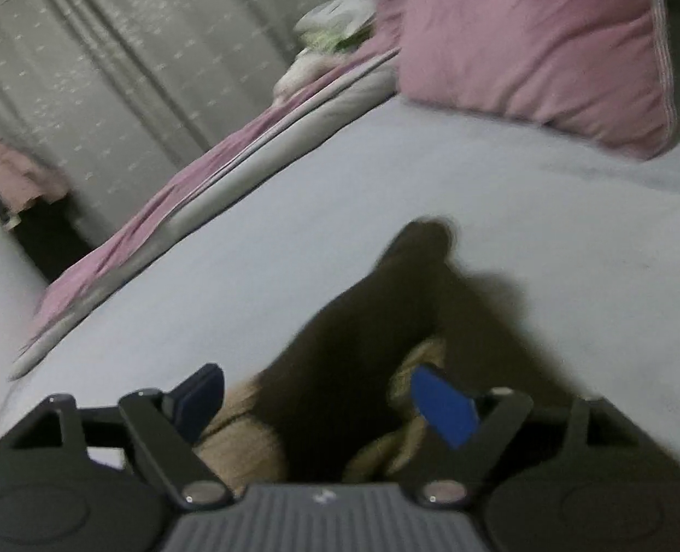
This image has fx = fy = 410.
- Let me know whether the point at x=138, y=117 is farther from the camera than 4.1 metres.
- No
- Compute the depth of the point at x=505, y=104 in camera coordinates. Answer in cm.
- 44.4 centimetres
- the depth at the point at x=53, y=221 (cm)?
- 208.5 centimetres
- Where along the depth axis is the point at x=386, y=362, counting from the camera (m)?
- 0.224 metres
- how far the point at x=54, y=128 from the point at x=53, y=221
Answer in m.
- 0.603 metres
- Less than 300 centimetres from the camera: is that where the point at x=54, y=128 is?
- Yes
